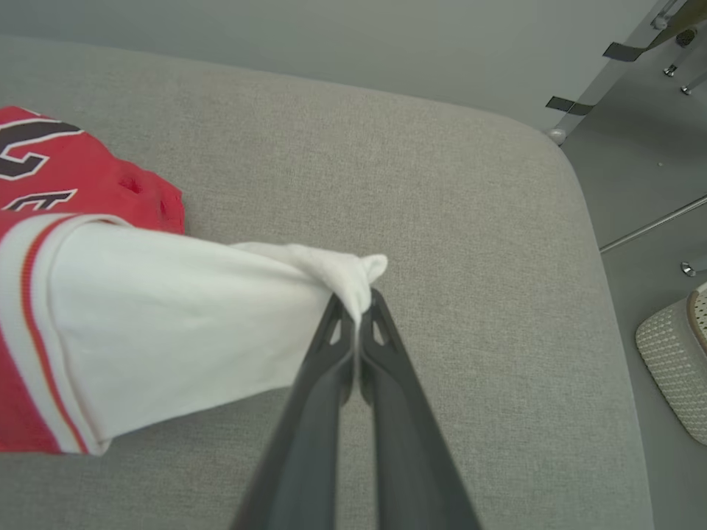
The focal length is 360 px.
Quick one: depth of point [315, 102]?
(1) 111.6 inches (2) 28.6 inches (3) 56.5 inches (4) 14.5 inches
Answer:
(4)
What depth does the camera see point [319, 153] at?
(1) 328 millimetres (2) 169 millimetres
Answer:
(1)
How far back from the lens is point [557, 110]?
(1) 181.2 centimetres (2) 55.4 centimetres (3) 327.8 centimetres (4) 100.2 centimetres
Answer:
(2)
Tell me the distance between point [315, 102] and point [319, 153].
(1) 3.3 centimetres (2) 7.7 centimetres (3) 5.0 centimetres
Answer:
(2)
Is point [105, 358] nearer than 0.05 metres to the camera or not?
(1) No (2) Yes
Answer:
(1)
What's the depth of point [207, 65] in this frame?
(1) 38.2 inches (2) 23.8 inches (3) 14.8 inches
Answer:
(3)
